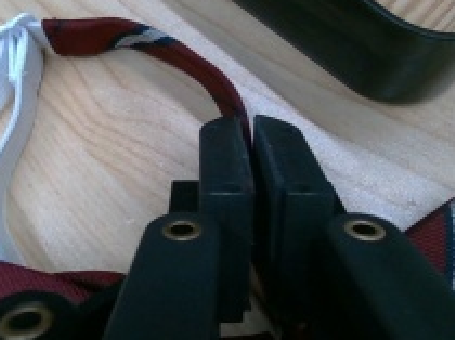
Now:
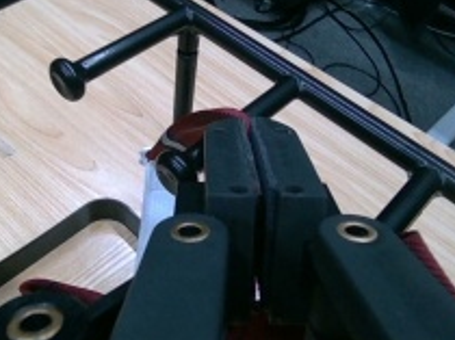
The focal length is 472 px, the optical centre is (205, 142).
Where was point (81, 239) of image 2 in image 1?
out of view
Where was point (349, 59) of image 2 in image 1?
out of view
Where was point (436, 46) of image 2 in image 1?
out of view
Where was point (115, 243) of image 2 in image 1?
out of view
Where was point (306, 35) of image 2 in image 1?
out of view
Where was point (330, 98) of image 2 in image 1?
moved
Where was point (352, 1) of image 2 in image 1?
out of view
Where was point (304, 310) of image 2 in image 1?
on the gripper
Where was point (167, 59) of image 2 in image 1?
out of view
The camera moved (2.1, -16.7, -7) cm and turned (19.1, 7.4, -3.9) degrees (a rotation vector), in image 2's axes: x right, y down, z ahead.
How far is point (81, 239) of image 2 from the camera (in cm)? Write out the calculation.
Match in image 1: out of view, so can't triangulate
Estimated depth: about 29.1 cm
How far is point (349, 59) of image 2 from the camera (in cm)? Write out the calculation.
Match in image 1: out of view, so can't triangulate
Estimated depth: about 156.5 cm
